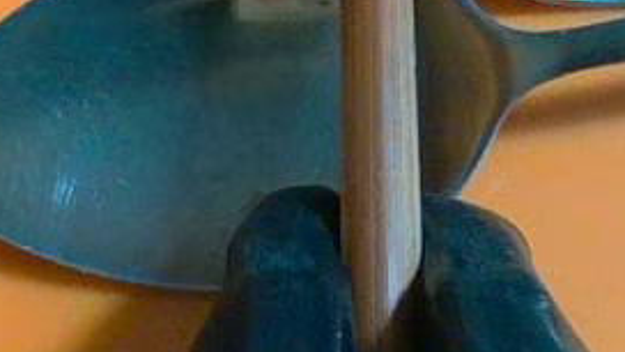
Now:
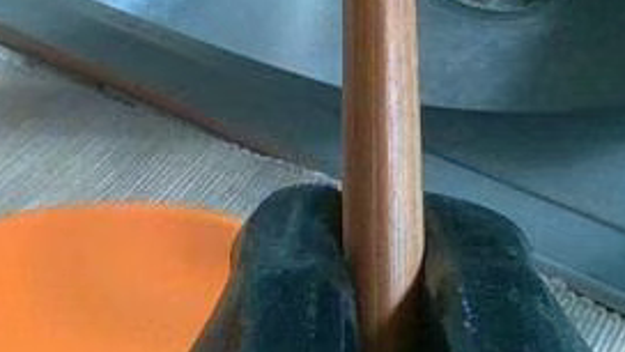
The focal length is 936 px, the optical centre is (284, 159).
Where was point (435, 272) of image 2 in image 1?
on the gripper
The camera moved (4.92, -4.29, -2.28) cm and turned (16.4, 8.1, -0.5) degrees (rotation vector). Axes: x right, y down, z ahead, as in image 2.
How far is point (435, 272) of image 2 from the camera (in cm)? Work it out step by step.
In image 1: it moves with the camera, so can't triangulate
Depth by eye: about 7.9 cm
